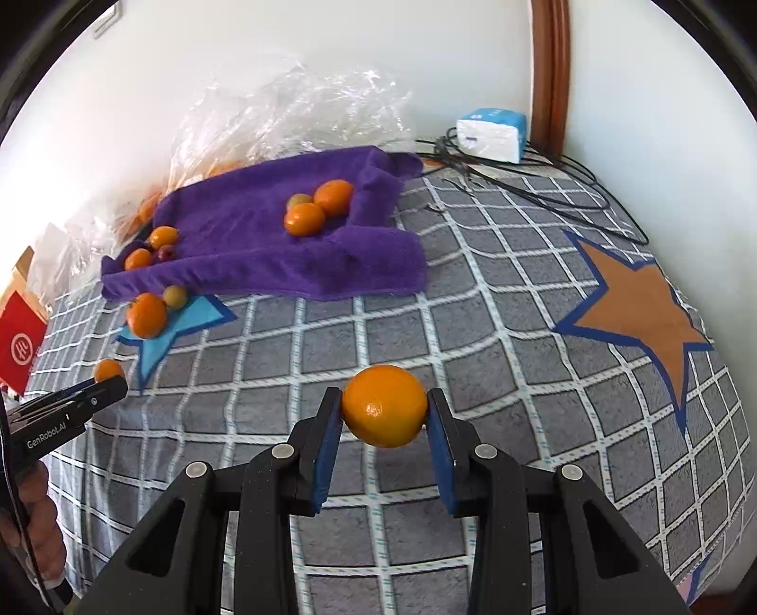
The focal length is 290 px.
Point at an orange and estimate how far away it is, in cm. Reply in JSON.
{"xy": [384, 404], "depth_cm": 10.0}
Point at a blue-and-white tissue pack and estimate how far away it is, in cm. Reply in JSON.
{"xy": [487, 133], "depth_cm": 31.5}
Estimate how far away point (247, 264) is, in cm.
20.0
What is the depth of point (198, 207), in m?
0.343
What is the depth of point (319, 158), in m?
0.318
